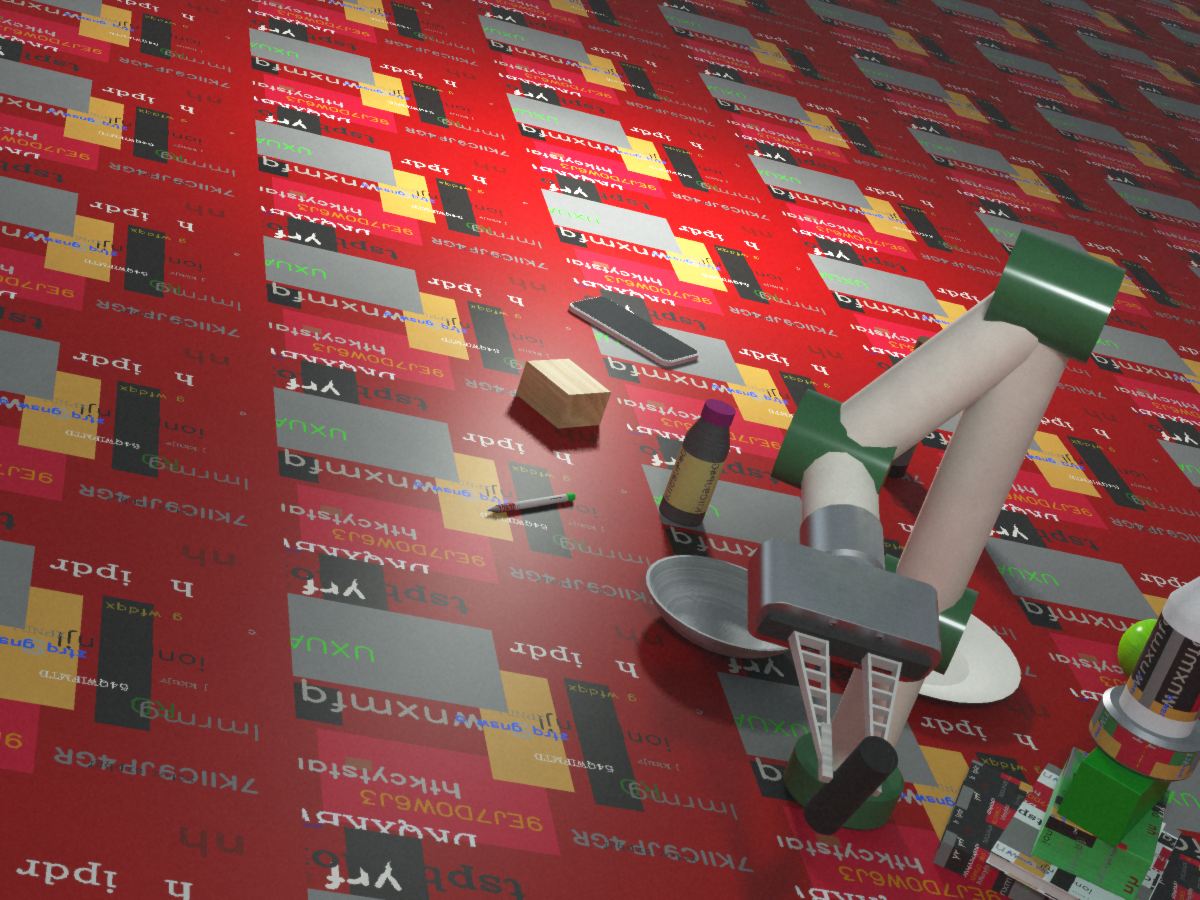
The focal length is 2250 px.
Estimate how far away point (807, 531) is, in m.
1.523
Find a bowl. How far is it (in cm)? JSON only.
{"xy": [707, 604], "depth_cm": 198.0}
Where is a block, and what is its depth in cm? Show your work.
Position in the image: (563, 393)
Opposite edges: (525, 364), (600, 422)
Size in pixels = sqrt((600 - 525)^2 + (422 - 364)^2) = 95 px
Actual size ≈ 9.5 cm
Distance = focal length * actual size / size in pixels = 2250 * 9.5 / 95 = 225.0 cm
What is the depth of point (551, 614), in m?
1.886
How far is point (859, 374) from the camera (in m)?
2.612
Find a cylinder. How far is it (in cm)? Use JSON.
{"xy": [851, 785], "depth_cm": 138.3}
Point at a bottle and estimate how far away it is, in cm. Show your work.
Position in the image: (698, 465)
Opposite edges: (676, 523), (722, 401)
Size in pixels = sqrt((722 - 676)^2 + (523 - 401)^2) = 130 px
Actual size ≈ 12.5 cm
Distance = focal length * actual size / size in pixels = 2250 * 12.5 / 130 = 216.3 cm
